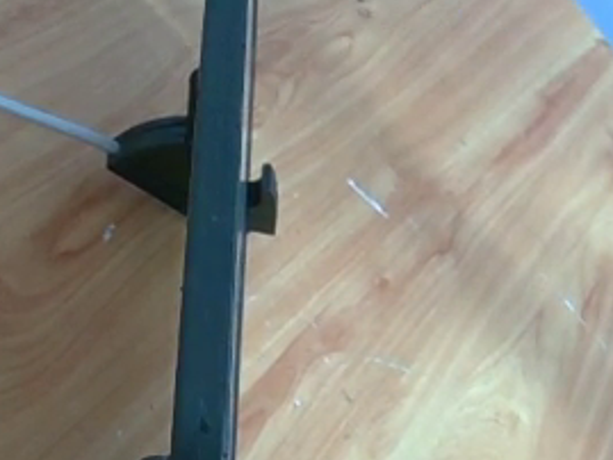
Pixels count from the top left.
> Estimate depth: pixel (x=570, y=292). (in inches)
~22 inches.
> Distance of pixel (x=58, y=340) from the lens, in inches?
~13 inches.
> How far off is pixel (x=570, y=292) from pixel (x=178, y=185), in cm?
~27 centimetres.
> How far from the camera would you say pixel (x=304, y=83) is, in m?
~0.50 metres.
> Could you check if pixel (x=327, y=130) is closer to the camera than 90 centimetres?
Yes.
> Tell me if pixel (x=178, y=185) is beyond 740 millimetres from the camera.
No.
